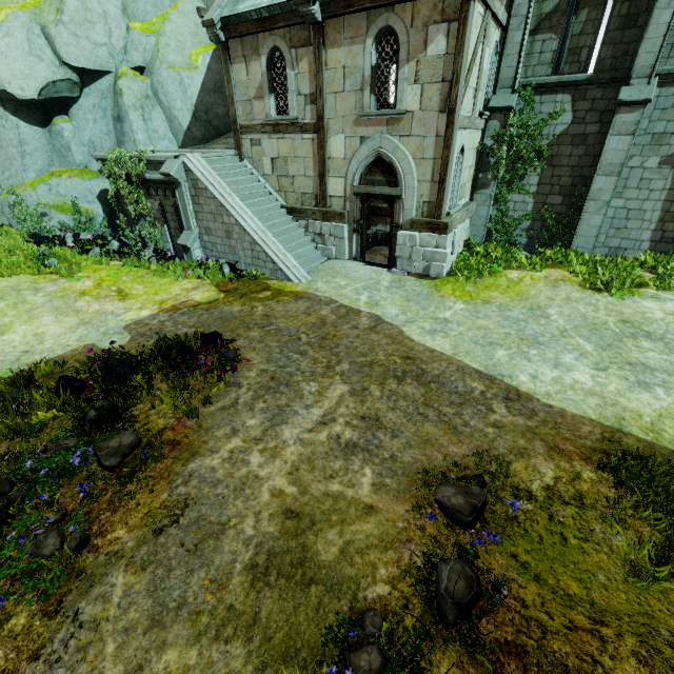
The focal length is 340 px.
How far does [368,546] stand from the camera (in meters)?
4.11

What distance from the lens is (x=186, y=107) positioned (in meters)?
15.7

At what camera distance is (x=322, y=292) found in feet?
35.3

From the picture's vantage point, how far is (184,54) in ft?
51.6

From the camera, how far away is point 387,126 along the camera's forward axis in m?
10.2

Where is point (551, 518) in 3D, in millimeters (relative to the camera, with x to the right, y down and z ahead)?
(2775, 2352, 4363)

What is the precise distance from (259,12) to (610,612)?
15393 millimetres

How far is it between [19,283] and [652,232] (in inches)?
793

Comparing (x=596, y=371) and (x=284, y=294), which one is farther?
(x=284, y=294)

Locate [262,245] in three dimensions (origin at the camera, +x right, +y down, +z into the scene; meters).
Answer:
(-2.54, -3.11, 11.52)

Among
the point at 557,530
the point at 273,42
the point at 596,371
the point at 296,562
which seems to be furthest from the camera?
the point at 273,42

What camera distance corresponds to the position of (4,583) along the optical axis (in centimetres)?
382

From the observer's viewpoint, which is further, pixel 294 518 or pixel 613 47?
pixel 613 47

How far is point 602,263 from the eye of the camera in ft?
35.9

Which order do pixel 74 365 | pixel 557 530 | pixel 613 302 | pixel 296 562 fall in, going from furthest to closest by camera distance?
pixel 613 302 > pixel 74 365 > pixel 557 530 > pixel 296 562

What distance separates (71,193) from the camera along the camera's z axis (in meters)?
16.0

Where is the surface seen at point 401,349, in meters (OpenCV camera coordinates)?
(1.51, 0.28, 7.84)

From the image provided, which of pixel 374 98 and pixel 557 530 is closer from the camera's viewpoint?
pixel 557 530

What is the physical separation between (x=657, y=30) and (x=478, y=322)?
9792mm

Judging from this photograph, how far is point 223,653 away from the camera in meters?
3.27

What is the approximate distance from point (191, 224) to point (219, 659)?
41.5ft

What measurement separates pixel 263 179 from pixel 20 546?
42.3 ft

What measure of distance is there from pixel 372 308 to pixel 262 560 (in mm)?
6965
